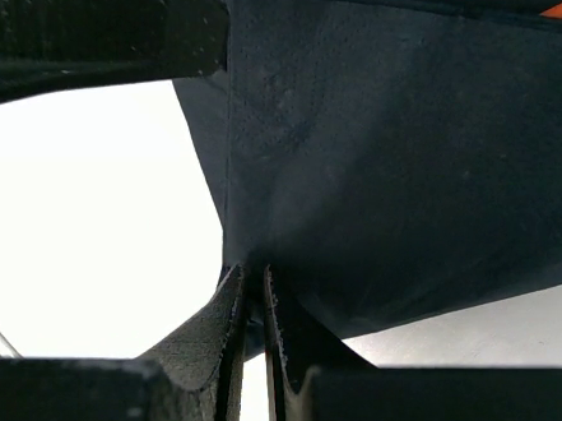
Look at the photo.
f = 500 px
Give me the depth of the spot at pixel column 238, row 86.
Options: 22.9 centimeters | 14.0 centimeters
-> 14.0 centimeters
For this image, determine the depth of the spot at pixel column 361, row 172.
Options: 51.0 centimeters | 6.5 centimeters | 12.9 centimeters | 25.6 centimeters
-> 12.9 centimeters
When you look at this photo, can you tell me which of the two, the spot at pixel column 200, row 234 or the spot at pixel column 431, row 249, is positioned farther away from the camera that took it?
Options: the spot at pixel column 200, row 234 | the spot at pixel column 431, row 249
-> the spot at pixel column 200, row 234
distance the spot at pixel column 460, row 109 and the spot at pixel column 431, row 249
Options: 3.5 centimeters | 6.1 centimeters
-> 3.5 centimeters
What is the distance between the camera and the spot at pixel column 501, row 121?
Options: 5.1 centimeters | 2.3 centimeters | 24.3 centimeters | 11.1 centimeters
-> 11.1 centimeters
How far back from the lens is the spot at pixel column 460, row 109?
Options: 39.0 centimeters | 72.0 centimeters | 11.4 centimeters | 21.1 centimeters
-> 11.4 centimeters
